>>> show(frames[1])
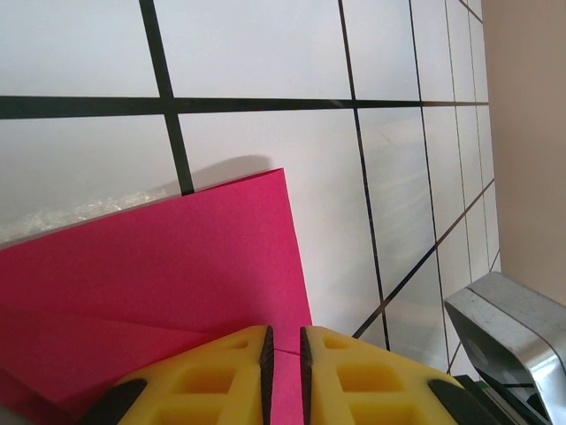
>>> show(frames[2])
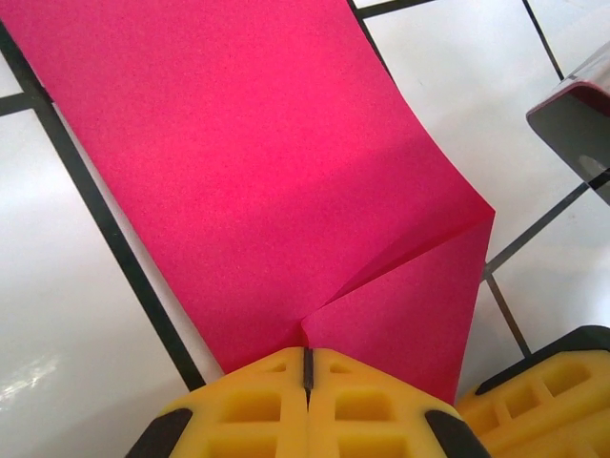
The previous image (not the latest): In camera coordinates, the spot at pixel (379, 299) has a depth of 0.18 metres.
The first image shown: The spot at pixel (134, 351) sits 0.07 metres from the camera.
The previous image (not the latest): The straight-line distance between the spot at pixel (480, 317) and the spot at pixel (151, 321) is 0.10 metres.
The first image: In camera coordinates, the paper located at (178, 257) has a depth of 0.08 metres.
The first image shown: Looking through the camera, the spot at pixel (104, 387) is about 0.07 metres away.
